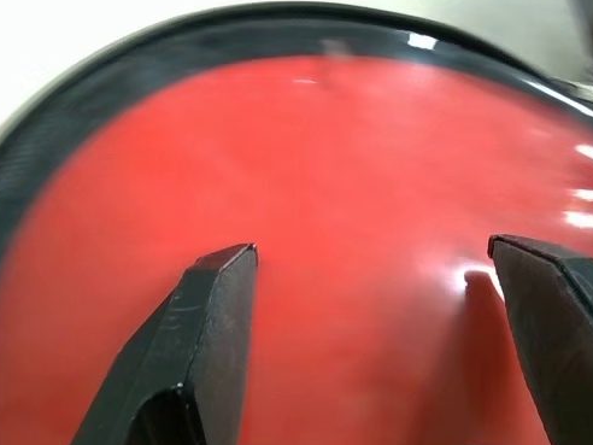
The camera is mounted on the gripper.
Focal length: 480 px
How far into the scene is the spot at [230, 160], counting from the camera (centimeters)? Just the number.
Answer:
12.8
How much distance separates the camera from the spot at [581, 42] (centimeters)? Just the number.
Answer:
15.8
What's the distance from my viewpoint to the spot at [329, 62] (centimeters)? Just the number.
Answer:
14.4
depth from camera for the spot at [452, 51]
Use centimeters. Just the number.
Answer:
14.8
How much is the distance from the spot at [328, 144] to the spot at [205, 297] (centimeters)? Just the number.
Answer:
7.2
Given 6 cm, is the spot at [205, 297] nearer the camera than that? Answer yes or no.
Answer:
No
